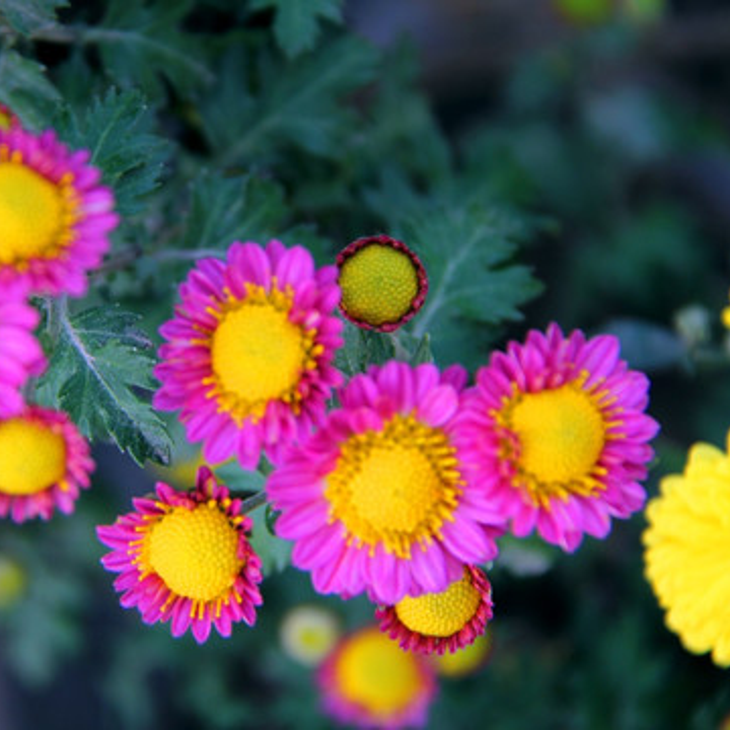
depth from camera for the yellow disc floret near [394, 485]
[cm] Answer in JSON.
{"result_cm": 16.1}
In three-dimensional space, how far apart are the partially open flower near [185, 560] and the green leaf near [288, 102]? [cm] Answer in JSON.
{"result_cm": 8.5}
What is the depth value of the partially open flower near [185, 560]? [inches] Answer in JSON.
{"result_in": 6.4}
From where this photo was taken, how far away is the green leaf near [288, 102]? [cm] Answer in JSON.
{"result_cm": 22.2}
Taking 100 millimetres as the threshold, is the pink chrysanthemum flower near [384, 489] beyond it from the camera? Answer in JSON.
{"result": true}
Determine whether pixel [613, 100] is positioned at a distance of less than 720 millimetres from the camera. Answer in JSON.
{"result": true}
